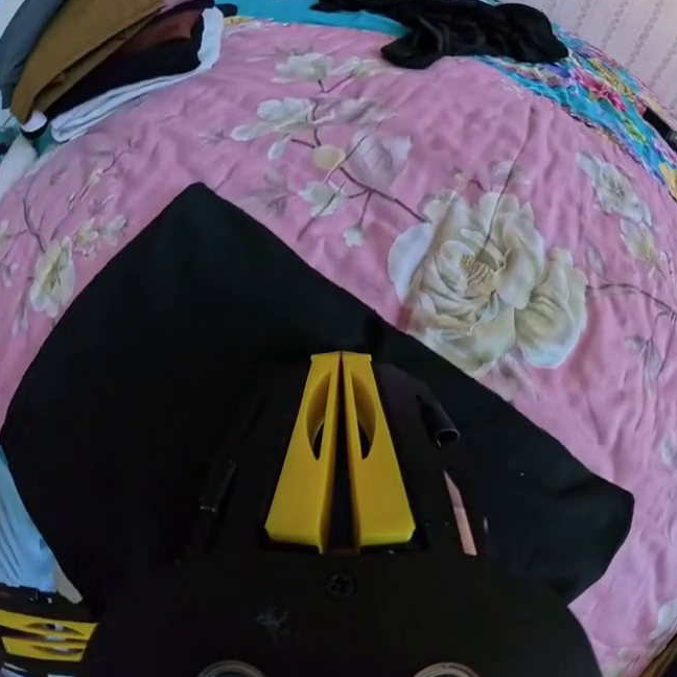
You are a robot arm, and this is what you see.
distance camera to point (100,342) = 189 mm.
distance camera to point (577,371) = 186 mm.
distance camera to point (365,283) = 223 mm.
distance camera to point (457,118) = 264 mm.
